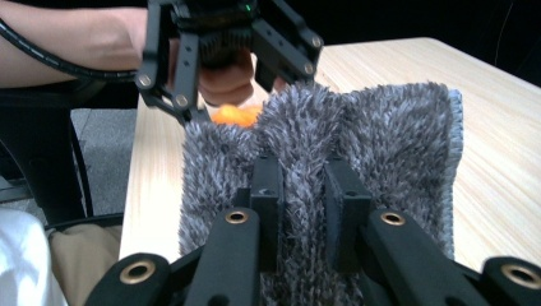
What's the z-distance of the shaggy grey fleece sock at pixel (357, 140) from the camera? Somewhere near 9.2 centimeters.
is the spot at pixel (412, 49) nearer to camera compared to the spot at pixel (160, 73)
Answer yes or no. no
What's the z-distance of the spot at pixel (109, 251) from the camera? Roughly 29.8 centimeters.
